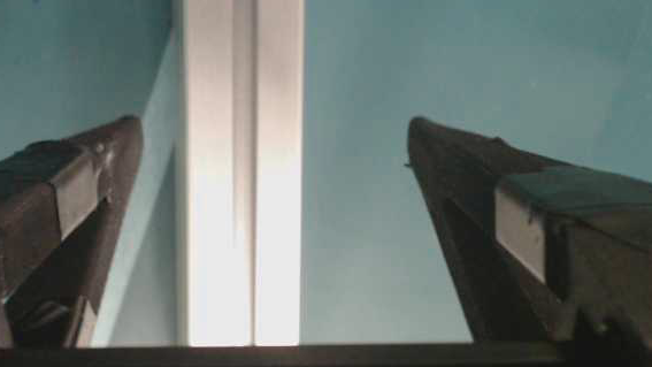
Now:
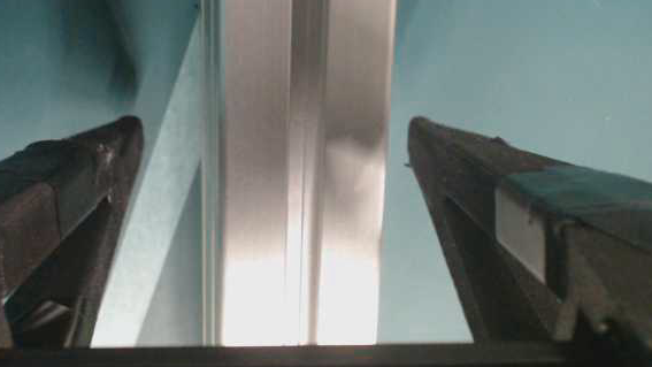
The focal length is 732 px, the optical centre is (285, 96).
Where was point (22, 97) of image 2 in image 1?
[37, 92]
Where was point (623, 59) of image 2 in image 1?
[501, 61]
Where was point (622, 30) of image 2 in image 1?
[499, 38]
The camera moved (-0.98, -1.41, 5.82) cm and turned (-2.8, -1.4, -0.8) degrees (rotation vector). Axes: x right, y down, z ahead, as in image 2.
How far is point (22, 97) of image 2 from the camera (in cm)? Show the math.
In image 1: (37, 92)
Lens distortion: small
Without the rotation = (37, 92) rotated by (2.8, 1.4, 0.8) degrees = (57, 53)
Parallax in y = 53 - 97 = -44 px
Pixels from centre = 53 - 96 = -43 px
Depth = (focal length * move down - pixels from centre * move ahead) / parallax = (732 * (-1.41) - (-43) * 5.82) / (-44) = (-1032.12 - (-250.26)) / (-44) = -781.86 / (-44) = 17.8 cm
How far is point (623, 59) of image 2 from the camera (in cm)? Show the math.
In image 1: (501, 61)
Lens distortion: small
Without the rotation = (501, 61) rotated by (2.8, 1.4, 0.8) degrees = (522, 28)
Parallax in x = 522 - 623 = -101 px
Pixels from centre = 522 - 285 = 237 px
Depth = (focal length * move right - pixels from centre * move ahead) / parallax = (732 * (-0.98) - 237 * 5.82) / (-101) = (-717.36 - 1379.34) / (-101) = -2096.7 / (-101) = 20.8 cm
